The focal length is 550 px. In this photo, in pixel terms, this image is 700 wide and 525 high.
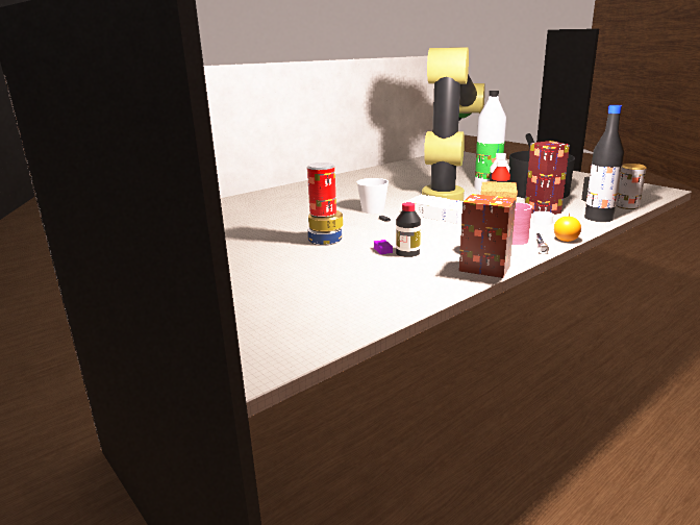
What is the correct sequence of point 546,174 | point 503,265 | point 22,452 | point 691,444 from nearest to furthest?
1. point 503,265
2. point 546,174
3. point 691,444
4. point 22,452

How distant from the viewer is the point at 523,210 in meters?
1.275

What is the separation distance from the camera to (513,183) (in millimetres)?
1500

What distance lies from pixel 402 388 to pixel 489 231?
105.4 cm

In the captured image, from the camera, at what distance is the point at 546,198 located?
148.6cm

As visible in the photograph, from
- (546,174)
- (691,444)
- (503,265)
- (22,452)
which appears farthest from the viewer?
(22,452)

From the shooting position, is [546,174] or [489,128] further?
[489,128]

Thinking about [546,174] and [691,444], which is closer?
[546,174]

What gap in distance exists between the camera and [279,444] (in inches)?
69.60

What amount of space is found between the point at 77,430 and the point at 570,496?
1573 mm

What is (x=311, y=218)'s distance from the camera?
1.332m

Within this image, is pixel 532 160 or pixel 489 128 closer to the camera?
pixel 532 160

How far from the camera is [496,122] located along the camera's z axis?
168.3cm

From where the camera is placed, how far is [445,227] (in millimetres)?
1445

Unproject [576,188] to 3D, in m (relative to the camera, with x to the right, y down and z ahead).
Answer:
(0.752, -0.248, 1.779)

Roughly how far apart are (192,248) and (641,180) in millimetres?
1319

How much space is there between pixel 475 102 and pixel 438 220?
56.6 centimetres

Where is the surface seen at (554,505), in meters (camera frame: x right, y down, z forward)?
(0.565, 0.672, 1.483)

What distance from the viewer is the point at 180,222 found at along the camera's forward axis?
719 mm

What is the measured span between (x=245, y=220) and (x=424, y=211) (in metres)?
0.503

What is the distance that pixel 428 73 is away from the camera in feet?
5.060

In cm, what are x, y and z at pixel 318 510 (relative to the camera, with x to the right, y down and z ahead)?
(-8.7, 68.3, 151.1)

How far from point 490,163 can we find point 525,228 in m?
0.498
